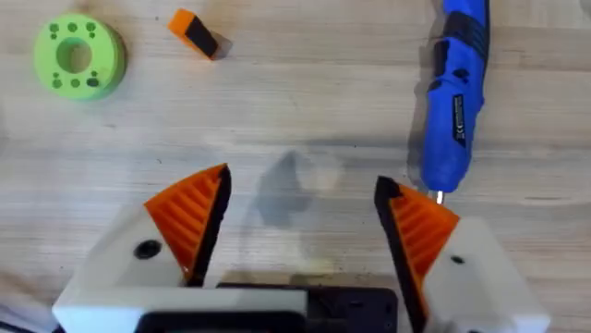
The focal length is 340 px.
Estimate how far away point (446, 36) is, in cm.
33.7
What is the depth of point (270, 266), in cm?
37.2
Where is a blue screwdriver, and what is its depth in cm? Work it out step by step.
Location: (456, 93)
Endpoints: (428, 98), (483, 103)
Span in the image = sqrt((483 - 428)**2 + (103 - 98)**2) = 55 px
Physical span ~ 5.2 cm
Depth = focal length * physical span / span in the image = 340 * 5.2 / 55 = 32.1 cm
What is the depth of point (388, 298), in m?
0.361
